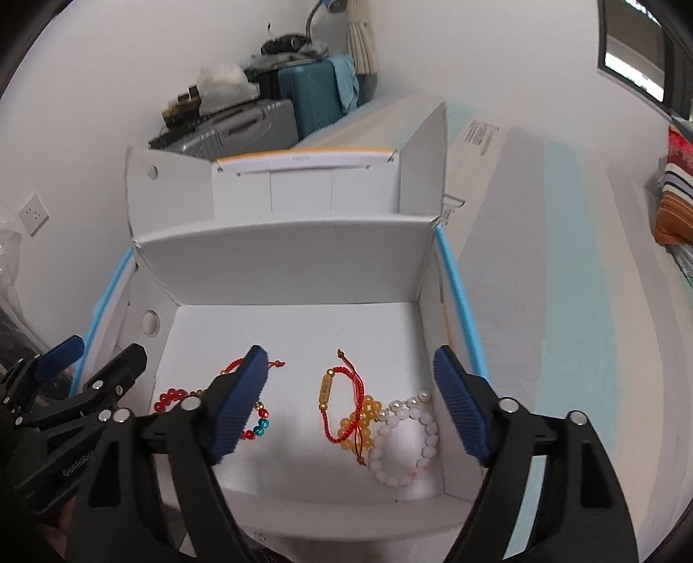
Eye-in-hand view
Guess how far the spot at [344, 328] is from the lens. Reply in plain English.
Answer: Looking through the camera, the spot at [344, 328] is about 301 mm away.
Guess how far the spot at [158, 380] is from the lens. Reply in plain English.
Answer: Looking through the camera, the spot at [158, 380] is about 250 mm away.
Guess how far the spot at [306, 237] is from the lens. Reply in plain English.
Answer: Looking through the camera, the spot at [306, 237] is about 244 mm away.
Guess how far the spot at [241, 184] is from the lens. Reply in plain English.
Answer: Looking through the camera, the spot at [241, 184] is about 433 mm away.
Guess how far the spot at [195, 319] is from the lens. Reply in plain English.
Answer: Looking through the camera, the spot at [195, 319] is about 307 mm away.
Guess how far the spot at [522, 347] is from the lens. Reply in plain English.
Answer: Looking through the camera, the spot at [522, 347] is about 269 mm away.
